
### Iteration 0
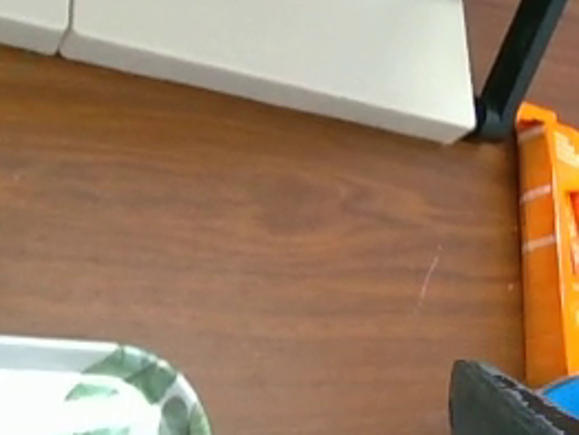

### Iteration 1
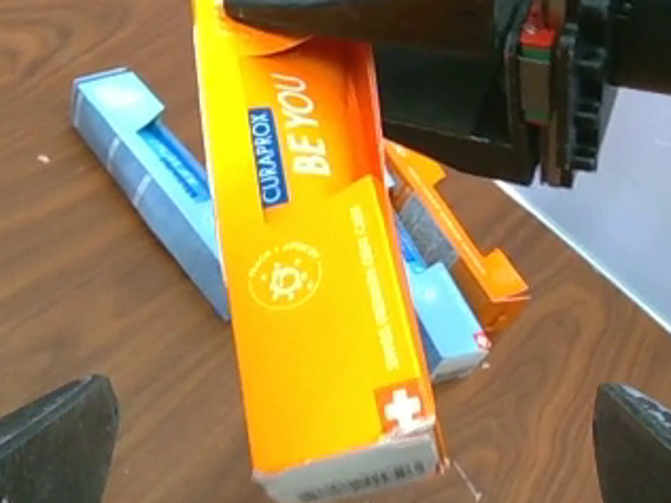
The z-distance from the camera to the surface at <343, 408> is 16.1 centimetres.
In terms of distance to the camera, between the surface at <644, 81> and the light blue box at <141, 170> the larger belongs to the light blue box at <141, 170>.
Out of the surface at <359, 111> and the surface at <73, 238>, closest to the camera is the surface at <359, 111>.
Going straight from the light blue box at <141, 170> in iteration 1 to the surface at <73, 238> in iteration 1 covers 5.1 centimetres.
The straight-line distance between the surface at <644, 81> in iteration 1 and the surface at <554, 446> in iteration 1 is 31.4 centimetres.
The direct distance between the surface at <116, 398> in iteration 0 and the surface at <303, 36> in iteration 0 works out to 20.4 centimetres.
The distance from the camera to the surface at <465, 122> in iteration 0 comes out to 48.0 centimetres.
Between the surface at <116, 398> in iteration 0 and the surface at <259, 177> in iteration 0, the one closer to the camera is the surface at <116, 398> in iteration 0.
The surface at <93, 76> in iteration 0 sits 40.7 centimetres from the camera.
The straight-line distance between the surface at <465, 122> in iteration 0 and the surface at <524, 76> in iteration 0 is 4.7 centimetres.
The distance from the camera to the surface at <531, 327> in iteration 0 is 48.8 centimetres.
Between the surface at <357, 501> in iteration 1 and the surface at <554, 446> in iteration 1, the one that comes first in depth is the surface at <357, 501> in iteration 1.
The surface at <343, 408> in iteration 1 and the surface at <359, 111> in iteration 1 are 8.7 centimetres apart.
